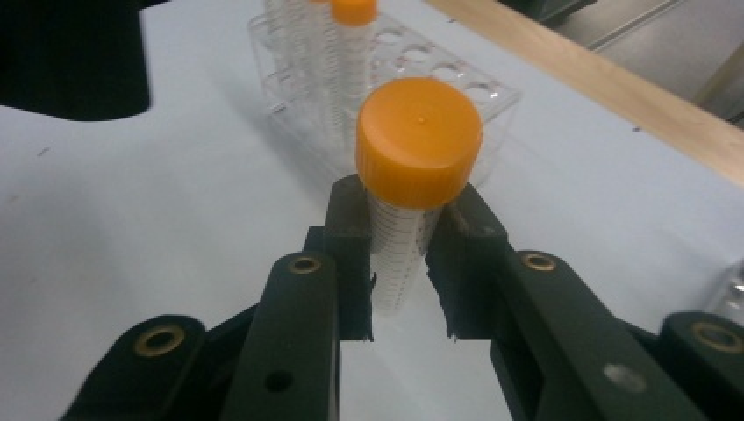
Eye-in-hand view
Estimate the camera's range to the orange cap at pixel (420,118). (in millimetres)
58

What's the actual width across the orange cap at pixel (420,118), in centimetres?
2

